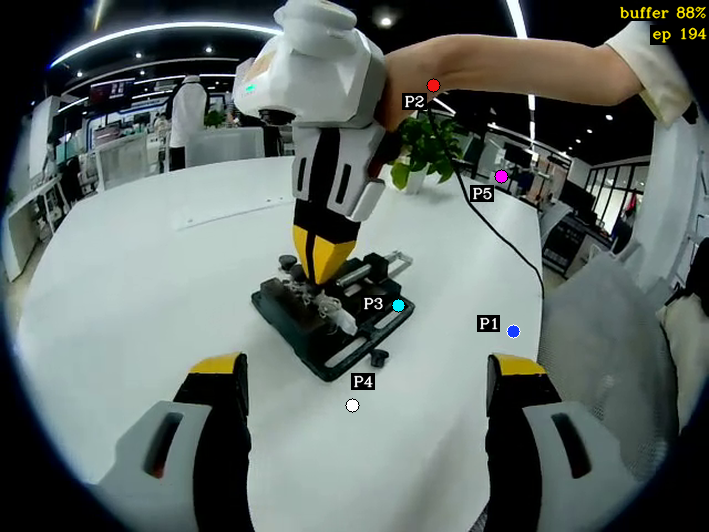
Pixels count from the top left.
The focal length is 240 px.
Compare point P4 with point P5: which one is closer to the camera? point P4
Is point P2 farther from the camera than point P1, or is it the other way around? point P1
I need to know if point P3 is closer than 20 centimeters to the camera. no
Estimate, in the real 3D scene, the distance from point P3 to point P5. 492.0 centimeters
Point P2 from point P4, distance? 25.1 centimeters
